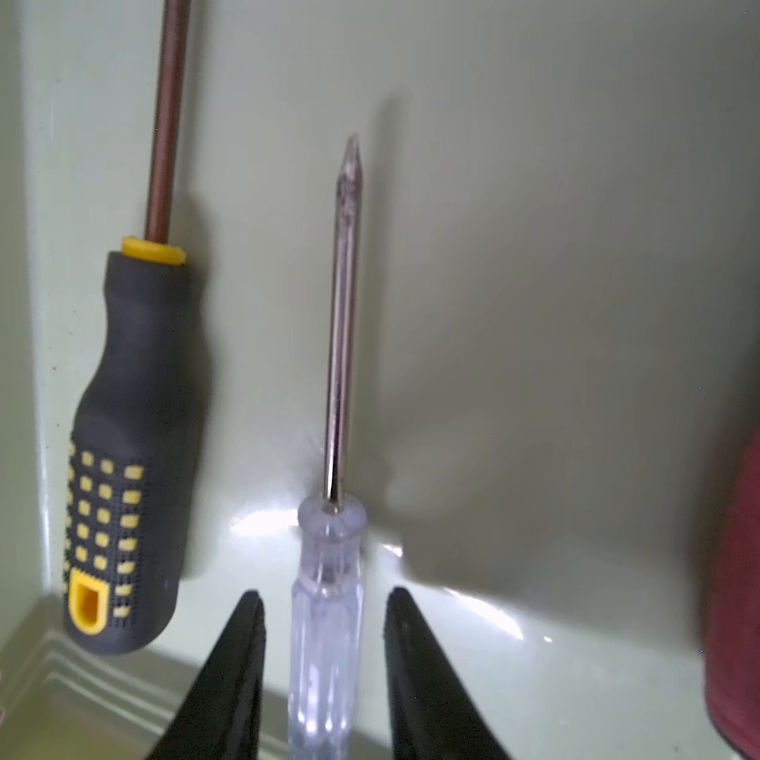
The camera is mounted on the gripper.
Which of the gripper's sides, left or right, faces away from the black-and-yellow screwdriver at (131, 439) from the wrist camera's view? Answer: right
Should a person facing the camera turn right to look at the black-and-yellow screwdriver at (131, 439)? Answer: yes
